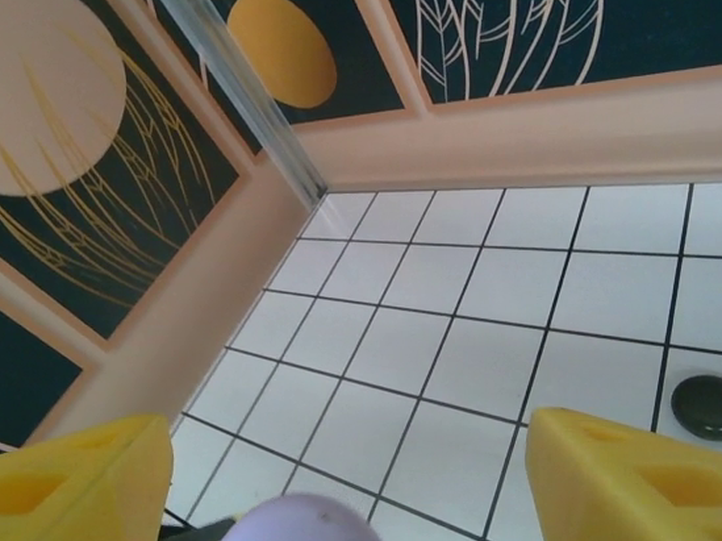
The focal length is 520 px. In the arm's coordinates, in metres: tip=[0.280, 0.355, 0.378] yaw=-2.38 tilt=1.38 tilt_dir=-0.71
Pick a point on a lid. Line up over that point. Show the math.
Lid: pixel (299, 532)
Going straight down, the gripper lands: below the picture
Gap right in the picture ~ -0.028 m
Gap up in the picture ~ 0.001 m
Picture right, in the arm's axes = (cos(yaw), sin(yaw)) = (cos(-2.38), sin(-2.38)) = (-0.724, -0.690)
Picture up, in the arm's axes = (-sin(yaw), cos(yaw)) = (0.690, -0.724)
Move = gap right * picture right + gap up * picture up = -0.028 * (-0.724, -0.690) + 0.001 * (0.690, -0.724) = (0.021, 0.019) m
Goal = tip + move = (0.280, 0.355) + (0.021, 0.019) = (0.301, 0.374) m
Length of the move = sqrt(0.021**2 + 0.019**2) = 0.028 m
Lined up before the move (within 0.02 m)? 0.028 >= 0.02, so no
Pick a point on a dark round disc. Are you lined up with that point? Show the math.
Dark round disc: pixel (710, 406)
Going straight down, the gripper lands: below the picture
Gap right in the picture ~ 0.123 m
Gap up in the picture ~ 0.170 m
Picture right, in the arm's axes = (cos(yaw), sin(yaw)) = (cos(-2.38), sin(-2.38)) = (-0.724, -0.690)
Picture up, in the arm's axes = (-sin(yaw), cos(yaw)) = (0.690, -0.724)
Move = gap right * picture right + gap up * picture up = 0.123 * (-0.724, -0.690) + 0.170 * (0.690, -0.724) = (0.028, -0.208) m
Goal = tip + move = (0.280, 0.355) + (0.028, -0.208) = (0.308, 0.147) m
Length of the move = sqrt(0.028**2 + (-0.208)**2) = 0.210 m
Lined up (within 0.02 m)? 0.210 >= 0.02, so no
